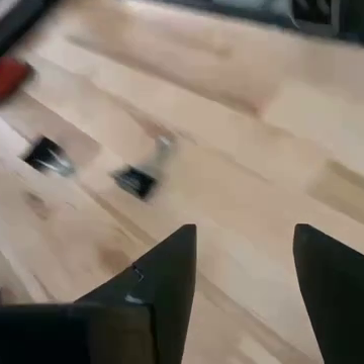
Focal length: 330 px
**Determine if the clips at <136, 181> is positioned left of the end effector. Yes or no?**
yes

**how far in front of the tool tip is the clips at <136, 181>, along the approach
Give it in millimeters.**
163 millimetres

